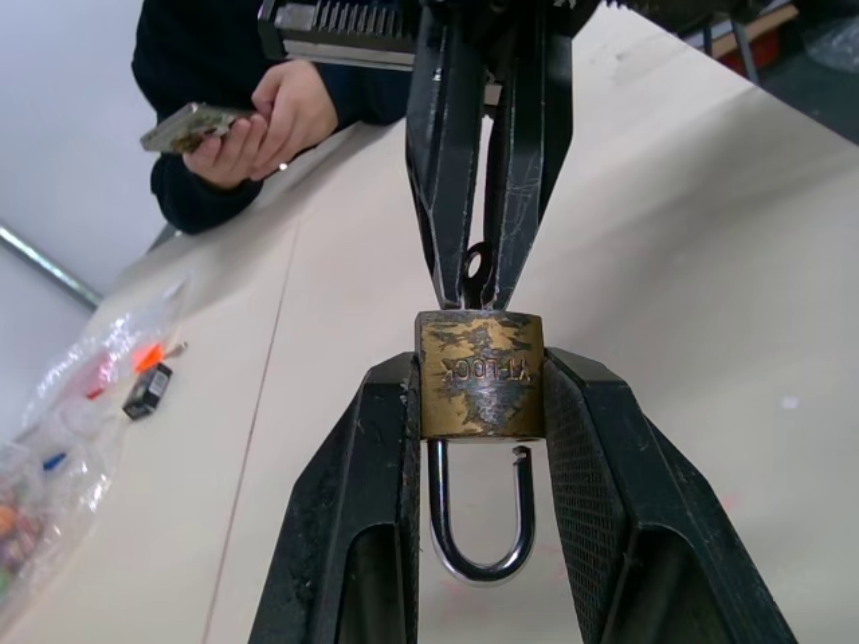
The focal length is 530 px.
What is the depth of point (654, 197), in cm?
29.4
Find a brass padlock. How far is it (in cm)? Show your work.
Position in the image: (481, 356)
Edge pixels: (479, 310), (481, 437)
Apparent size = sqrt((481 - 479)^2 + (437 - 310)^2) = 127 px
Real size: about 2.4 cm
Distance from the camera = focal length * real size / apparent size = 530 * 2.4 / 127 = 10.0 cm
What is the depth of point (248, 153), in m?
0.586
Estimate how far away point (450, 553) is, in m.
0.097
